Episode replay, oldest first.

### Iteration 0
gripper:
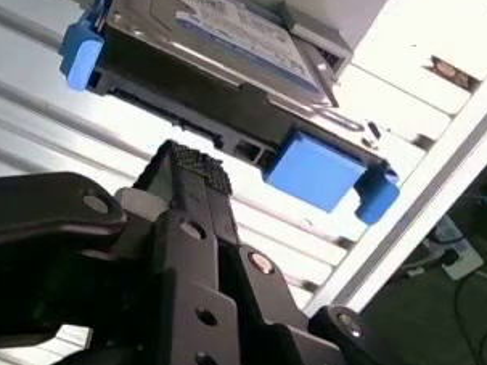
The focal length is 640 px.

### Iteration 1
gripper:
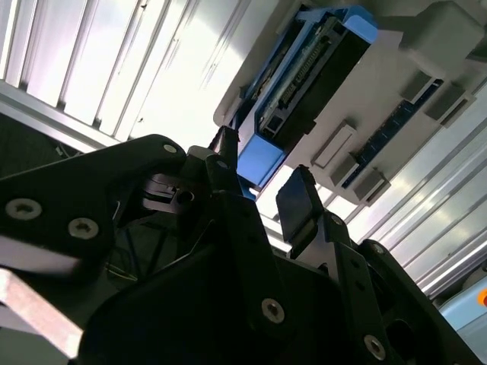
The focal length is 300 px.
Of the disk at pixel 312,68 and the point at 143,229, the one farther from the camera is the point at 143,229.
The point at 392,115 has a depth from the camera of 305 mm.
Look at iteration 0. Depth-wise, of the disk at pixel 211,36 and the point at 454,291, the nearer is the disk at pixel 211,36.
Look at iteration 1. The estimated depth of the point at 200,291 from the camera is 69 mm.
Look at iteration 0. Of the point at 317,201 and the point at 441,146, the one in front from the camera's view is the point at 317,201.
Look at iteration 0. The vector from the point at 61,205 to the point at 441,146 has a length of 330 mm.
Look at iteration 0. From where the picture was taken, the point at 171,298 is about 92 mm away.
